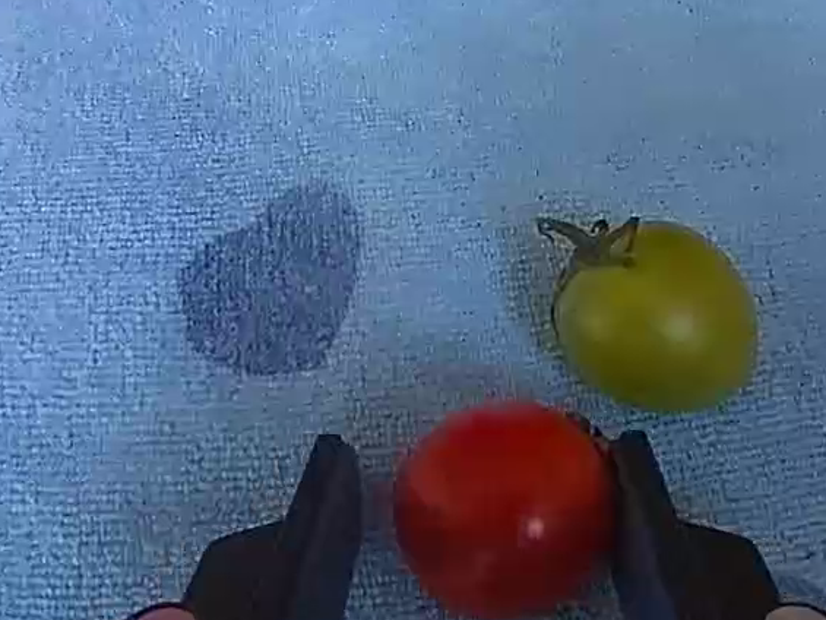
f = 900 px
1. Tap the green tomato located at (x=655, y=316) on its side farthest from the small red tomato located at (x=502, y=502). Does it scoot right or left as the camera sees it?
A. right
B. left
B
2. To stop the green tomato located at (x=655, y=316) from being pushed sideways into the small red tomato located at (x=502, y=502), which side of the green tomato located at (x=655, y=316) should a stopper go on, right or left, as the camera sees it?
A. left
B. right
A
